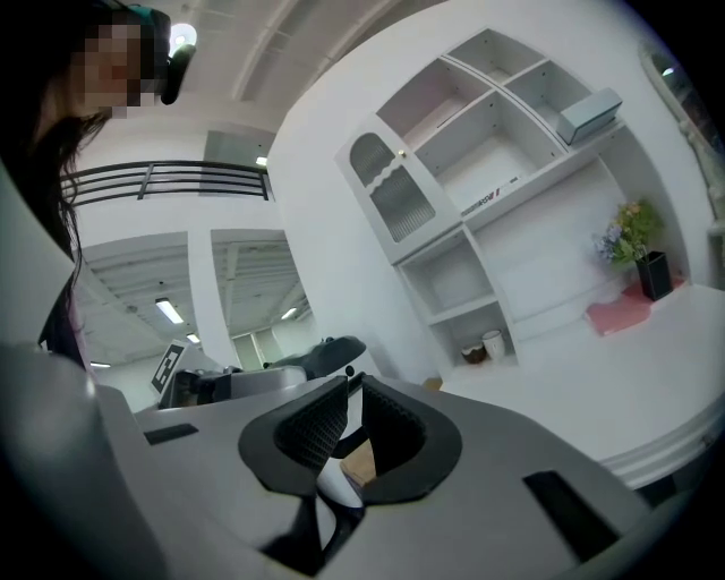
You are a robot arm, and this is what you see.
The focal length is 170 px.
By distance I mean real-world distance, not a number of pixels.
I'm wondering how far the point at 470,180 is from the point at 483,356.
74.7 centimetres
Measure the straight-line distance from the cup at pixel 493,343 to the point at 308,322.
526.6 centimetres
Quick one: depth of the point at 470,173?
59.2 centimetres
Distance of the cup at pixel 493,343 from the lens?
52.2 centimetres
